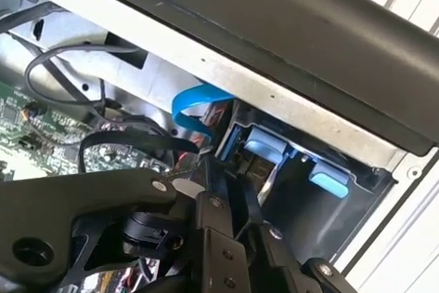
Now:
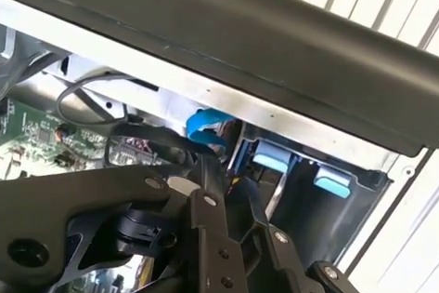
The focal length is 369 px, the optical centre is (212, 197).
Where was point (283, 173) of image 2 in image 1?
[274, 166]
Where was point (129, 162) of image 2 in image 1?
[102, 151]
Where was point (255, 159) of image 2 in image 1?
[246, 147]
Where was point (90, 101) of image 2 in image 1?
[64, 80]
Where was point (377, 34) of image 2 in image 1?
[393, 16]
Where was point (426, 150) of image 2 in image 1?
[436, 149]
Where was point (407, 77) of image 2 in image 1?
[424, 67]
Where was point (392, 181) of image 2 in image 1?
[395, 182]
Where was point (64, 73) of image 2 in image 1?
[37, 38]
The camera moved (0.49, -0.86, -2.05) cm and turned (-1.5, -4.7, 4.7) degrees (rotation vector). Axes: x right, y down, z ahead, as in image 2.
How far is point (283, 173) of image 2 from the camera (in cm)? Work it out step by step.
Match in image 1: (274, 166)
Lens distortion: small
With the camera's turn undone = (274, 166) rotated by (1.5, 4.7, -4.7) degrees = (303, 149)
Disparity in y = 149 − 173 = -24 px
Pixels from centre = 149 − 197 = -48 px
Depth = (focal length × move down − pixels from centre × move ahead) ÷ disparity = (369 × (-0.86) − (-48) × (-2.05)) ÷ (-24) = (-317.34 − 98.4) ÷ (-24) = -415.74 ÷ (-24) = 17.3 cm
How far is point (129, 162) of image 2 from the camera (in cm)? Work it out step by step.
Match in image 1: (102, 151)
Lens distortion: small
With the camera's turn undone = (102, 151) rotated by (1.5, 4.7, -4.7) degrees = (130, 150)
Disparity in y = 150 − 162 = -12 px
Pixels from centre = 150 − 197 = -47 px
Depth = (focal length × move down − pixels from centre × move ahead) ÷ disparity = (369 × (-0.86) − (-47) × (-2.05)) ÷ (-12) = (-317.34 − 96.35) ÷ (-12) = -413.69 ÷ (-12) = 34.5 cm
